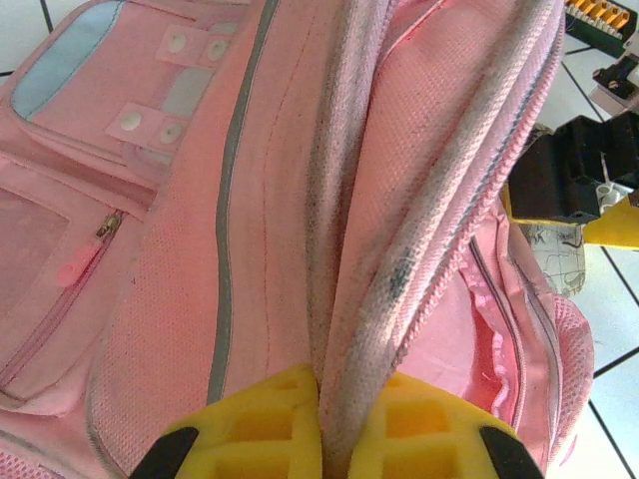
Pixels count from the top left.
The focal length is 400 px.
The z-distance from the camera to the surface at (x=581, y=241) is 12.7 inches.
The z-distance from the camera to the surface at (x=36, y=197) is 10.8 inches.
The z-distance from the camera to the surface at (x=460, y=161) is 2.7 inches.
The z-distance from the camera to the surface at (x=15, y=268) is 10.0 inches.
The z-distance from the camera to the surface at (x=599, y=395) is 12.4 inches.
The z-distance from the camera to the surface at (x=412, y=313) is 2.5 inches.
